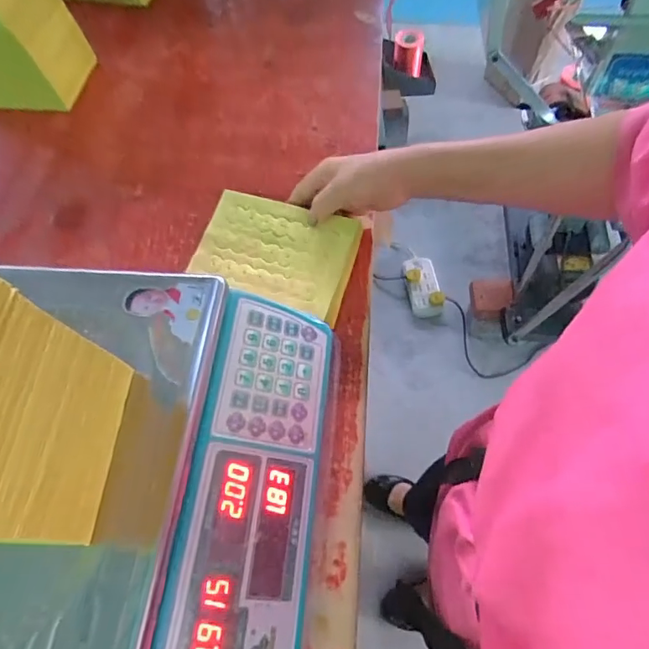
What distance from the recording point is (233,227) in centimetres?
50.7

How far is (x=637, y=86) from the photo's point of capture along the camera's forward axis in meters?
1.013

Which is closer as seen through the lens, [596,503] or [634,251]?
[596,503]

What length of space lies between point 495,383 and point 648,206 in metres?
1.112

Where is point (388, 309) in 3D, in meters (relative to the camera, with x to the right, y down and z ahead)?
(0.207, -0.050, 1.494)

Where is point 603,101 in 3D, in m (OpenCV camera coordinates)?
(0.658, -0.526, 1.046)

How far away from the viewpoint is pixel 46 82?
607mm

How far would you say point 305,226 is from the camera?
496mm

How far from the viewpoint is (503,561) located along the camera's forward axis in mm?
260

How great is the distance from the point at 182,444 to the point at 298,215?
26.1 centimetres

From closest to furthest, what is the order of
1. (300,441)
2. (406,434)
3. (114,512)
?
1. (114,512)
2. (300,441)
3. (406,434)

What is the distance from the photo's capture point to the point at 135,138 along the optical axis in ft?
1.981

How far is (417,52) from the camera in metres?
1.659

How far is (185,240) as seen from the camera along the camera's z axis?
540 millimetres

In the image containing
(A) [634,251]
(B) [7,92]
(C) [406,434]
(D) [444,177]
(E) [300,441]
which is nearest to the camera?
(A) [634,251]

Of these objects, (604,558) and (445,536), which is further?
(445,536)

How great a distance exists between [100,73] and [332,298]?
1.625ft

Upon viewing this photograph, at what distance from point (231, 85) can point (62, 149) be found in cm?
24.4

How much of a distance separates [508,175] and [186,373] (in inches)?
13.40

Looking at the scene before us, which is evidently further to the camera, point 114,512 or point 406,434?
point 406,434

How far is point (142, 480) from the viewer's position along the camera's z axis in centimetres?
33.8

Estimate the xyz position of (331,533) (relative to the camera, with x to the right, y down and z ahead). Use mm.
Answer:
(7, 173, 405)

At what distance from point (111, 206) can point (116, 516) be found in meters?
0.374
